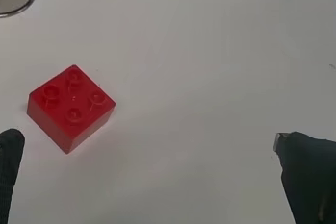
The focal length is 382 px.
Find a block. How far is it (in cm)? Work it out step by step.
Pixel: (71, 106)
Edges: (44, 131), (94, 83)
Size in pixels = √((94 - 44)² + (131 - 83)²) = 69 px
True size ≈ 3.5 cm
Distance = focal length × true size / size in pixels = 382 × 3.5 / 69 = 19.4 cm
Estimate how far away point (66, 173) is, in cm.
18.5
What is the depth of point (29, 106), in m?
0.187
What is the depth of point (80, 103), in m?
0.186
